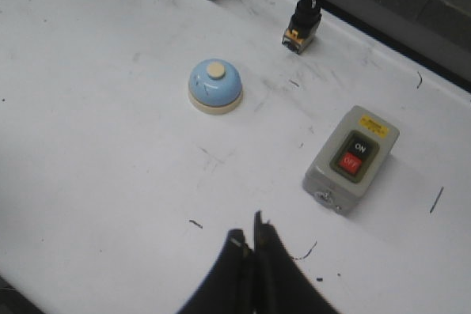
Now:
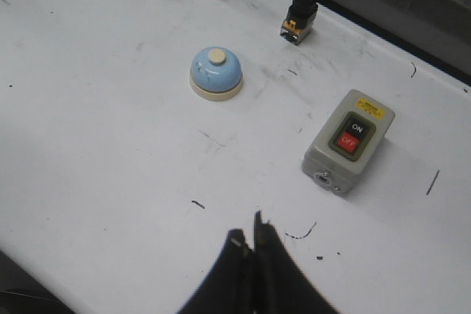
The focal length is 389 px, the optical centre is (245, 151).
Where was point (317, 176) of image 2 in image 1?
[318, 195]
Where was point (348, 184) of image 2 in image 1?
[350, 204]
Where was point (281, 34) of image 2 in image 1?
[283, 42]
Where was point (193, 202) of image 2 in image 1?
[190, 221]
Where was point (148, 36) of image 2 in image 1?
[146, 45]
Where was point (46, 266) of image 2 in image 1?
[40, 290]
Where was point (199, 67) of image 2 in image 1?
[198, 81]
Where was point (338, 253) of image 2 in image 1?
[338, 274]
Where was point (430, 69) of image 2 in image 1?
[436, 80]
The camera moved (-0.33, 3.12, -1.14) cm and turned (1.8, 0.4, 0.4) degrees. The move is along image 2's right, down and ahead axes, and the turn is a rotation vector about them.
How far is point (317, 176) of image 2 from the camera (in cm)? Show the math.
Match in image 1: (318, 195)
Lens distortion: small
Corrected for the turn = (318, 195) rotated by (-1.8, -0.4, -0.4) degrees = (316, 207)
Shift in y = 207 - 176 = 31 px
Pixels from centre = 207 - 151 = 56 px
Depth = (focal length * move down - pixels from centre * move ahead) / shift = (389 * 3.12 - 56 * (-1.14)) / 31 = (1213.68 - (-63.84)) / 31 = 1277.52 / 31 = 41.2 cm
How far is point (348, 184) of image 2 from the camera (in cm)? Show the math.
Match in image 1: (350, 204)
Lens distortion: small
Corrected for the turn = (350, 204) rotated by (-1.8, -0.4, -0.4) degrees = (348, 216)
Shift in y = 216 - 184 = 32 px
Pixels from centre = 216 - 151 = 65 px
Depth = (focal length * move down - pixels from centre * move ahead) / shift = (389 * 3.12 - 65 * (-1.14)) / 32 = (1213.68 - (-74.1)) / 32 = 1287.78 / 32 = 40.2 cm
